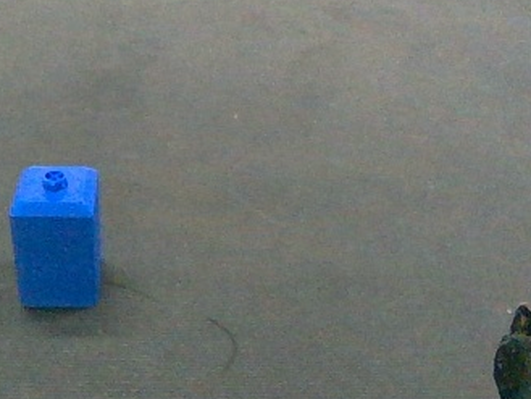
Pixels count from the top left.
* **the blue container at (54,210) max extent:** 83 millimetres.
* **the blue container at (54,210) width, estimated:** 47 millimetres.
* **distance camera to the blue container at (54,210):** 352 millimetres.
